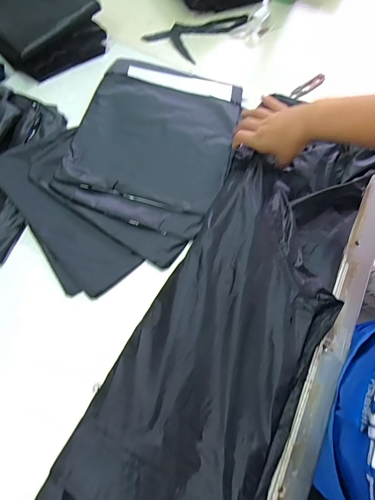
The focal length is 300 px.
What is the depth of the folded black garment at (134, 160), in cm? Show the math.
Edge pixels: (77, 130), (228, 169)
Actual size ≈ 28.0 cm
Size in the image = √((228 - 77)² + (169 - 130)²) = 156 px
Distance from the camera = focal length · actual size / size in the image = 300 · 28.0 / 156 = 53.8 cm
